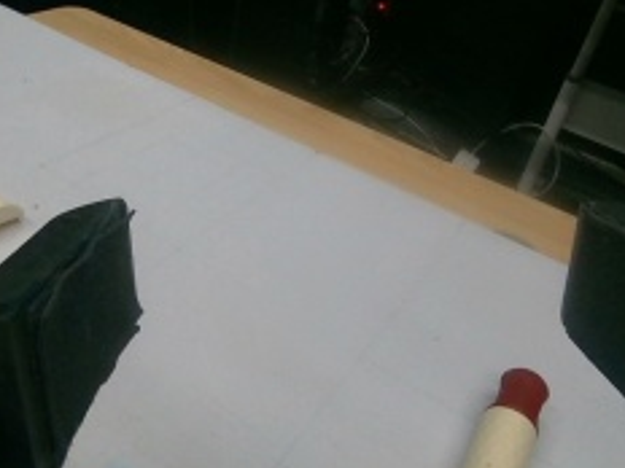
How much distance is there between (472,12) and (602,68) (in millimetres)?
399

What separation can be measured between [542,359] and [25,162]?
13.08 inches

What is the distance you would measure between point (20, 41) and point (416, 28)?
152.2 cm

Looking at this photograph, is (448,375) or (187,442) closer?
(187,442)

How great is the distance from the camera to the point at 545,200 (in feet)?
5.44

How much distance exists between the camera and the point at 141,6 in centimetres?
151.3

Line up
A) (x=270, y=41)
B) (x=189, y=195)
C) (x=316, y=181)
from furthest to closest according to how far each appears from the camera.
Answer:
(x=270, y=41), (x=316, y=181), (x=189, y=195)

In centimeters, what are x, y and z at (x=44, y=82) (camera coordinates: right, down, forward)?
(-21.6, -12.3, 46.2)

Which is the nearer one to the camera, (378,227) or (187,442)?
(187,442)

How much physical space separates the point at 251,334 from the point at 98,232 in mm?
209

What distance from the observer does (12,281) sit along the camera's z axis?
0.07 m

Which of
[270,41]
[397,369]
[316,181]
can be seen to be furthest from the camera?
[270,41]

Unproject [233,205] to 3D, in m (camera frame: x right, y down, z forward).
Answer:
(-0.050, -0.018, 0.371)

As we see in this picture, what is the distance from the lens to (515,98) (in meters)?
1.62

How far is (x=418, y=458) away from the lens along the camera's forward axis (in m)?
0.25

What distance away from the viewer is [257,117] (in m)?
0.50

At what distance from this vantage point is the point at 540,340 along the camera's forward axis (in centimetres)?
31.8

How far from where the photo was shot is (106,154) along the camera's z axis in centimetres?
39.5

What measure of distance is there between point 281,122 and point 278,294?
0.22 meters

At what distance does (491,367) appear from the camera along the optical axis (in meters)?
0.30

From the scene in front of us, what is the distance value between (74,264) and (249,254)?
25.8 cm

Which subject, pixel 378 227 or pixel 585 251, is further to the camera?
pixel 378 227

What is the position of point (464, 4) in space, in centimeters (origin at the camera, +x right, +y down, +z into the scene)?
(43.5, -65.9, 165.5)
